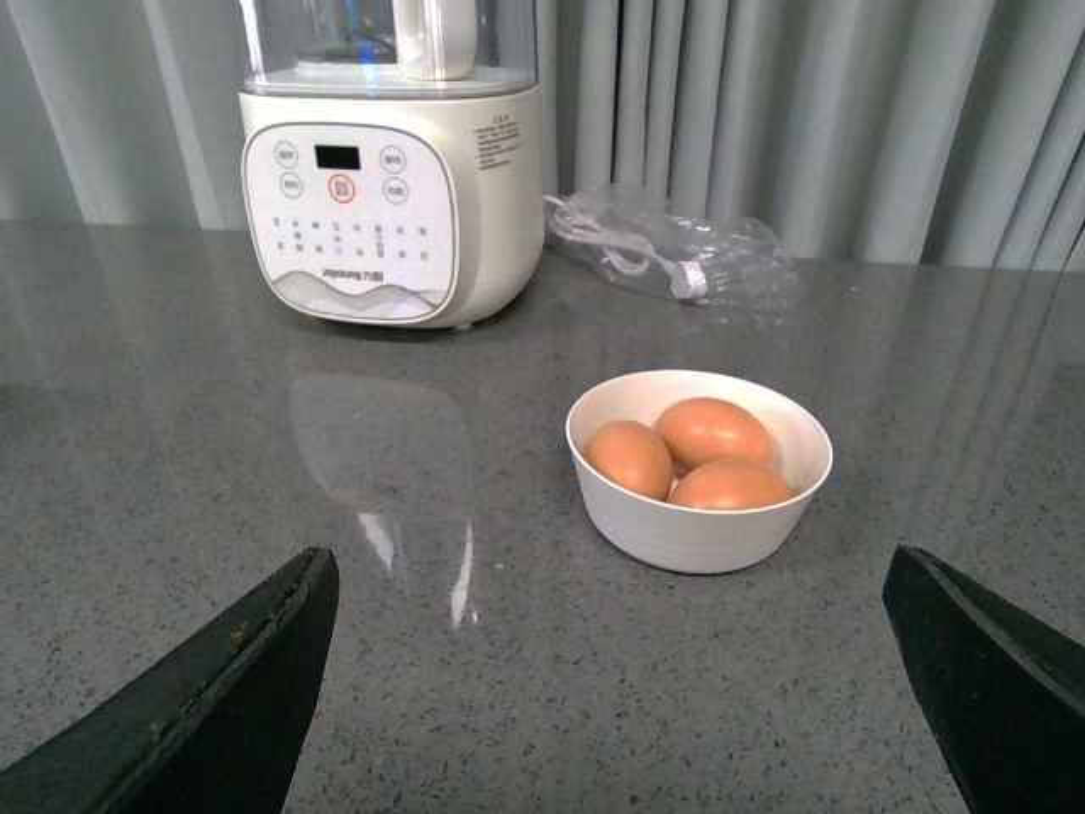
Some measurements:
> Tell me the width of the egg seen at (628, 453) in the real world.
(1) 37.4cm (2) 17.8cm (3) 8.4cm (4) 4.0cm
(4)
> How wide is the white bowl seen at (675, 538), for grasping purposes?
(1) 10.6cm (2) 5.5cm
(1)
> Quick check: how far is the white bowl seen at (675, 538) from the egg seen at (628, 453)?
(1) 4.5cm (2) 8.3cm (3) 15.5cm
(1)
